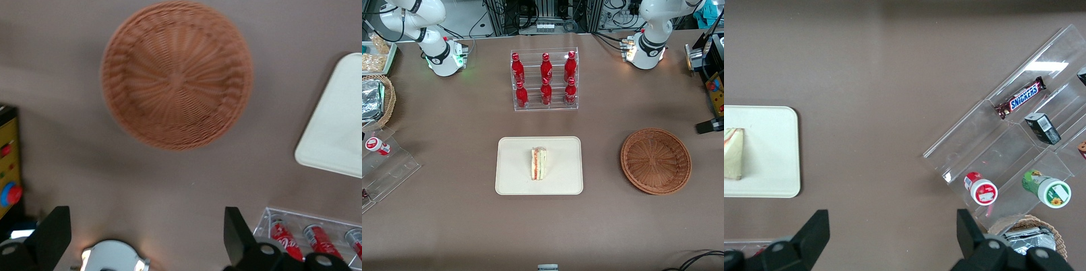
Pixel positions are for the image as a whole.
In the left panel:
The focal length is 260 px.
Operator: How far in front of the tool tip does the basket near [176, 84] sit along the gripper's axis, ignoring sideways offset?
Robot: 40.7 centimetres
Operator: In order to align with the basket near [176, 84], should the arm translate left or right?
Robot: right
